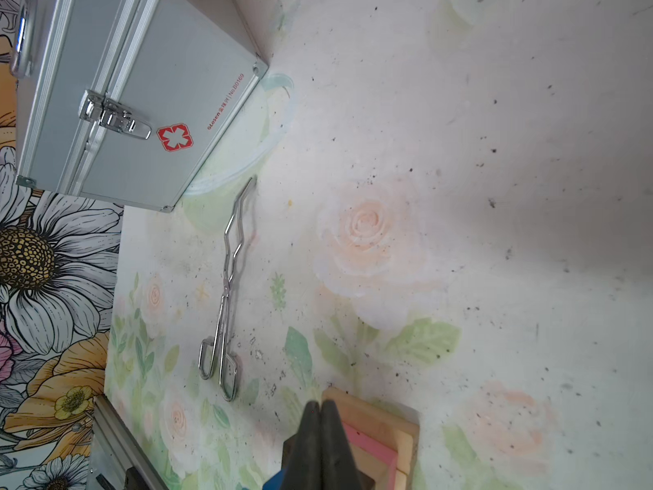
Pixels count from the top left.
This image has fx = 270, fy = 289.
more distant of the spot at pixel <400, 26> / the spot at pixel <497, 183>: The spot at pixel <400, 26>.
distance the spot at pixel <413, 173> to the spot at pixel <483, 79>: 6.6 cm.
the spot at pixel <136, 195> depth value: 36.5 cm.
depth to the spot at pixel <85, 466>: 55.7 cm.
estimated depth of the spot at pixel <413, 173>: 20.5 cm.
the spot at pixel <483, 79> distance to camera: 18.4 cm.
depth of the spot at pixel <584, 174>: 15.1 cm.
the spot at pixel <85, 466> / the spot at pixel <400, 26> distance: 90.4 cm.
